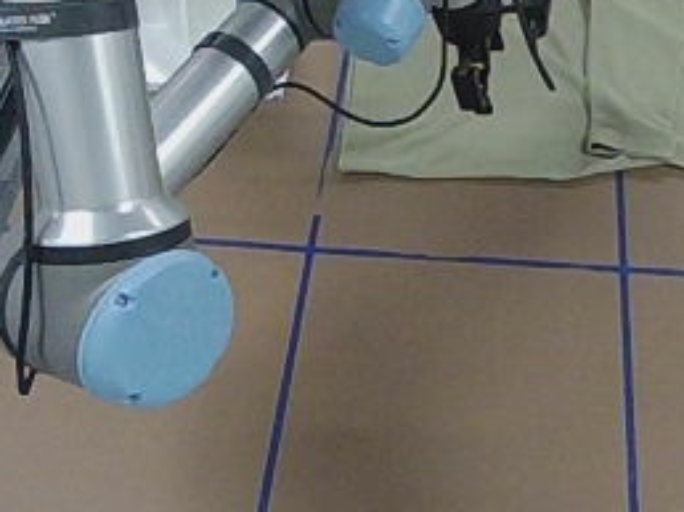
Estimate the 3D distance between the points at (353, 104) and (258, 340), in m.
0.40
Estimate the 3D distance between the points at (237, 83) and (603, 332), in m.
0.53
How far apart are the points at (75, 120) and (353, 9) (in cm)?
30.9
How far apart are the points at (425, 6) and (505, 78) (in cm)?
55.1
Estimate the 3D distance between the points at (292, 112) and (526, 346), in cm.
49.7
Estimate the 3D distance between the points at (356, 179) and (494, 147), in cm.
19.6
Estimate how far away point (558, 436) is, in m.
1.10
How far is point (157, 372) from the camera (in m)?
0.68
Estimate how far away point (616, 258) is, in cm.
124.3
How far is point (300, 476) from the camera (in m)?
1.07
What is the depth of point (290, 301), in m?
1.21
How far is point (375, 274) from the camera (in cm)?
122.7
